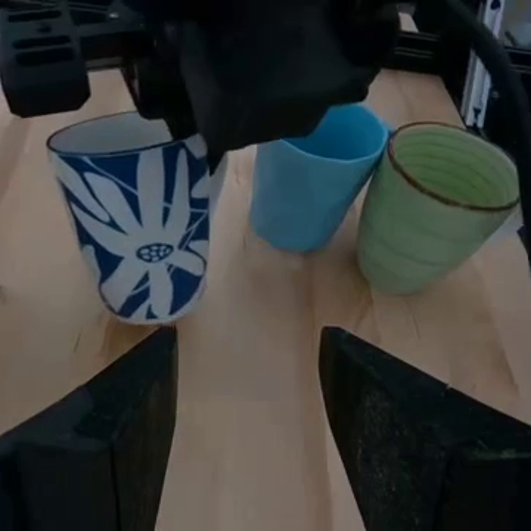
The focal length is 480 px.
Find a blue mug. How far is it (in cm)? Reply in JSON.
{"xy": [142, 186], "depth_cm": 23.2}
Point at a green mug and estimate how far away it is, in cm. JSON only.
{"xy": [440, 201], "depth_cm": 28.0}
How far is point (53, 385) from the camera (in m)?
0.287
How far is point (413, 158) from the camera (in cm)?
33.5
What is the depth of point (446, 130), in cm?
33.0
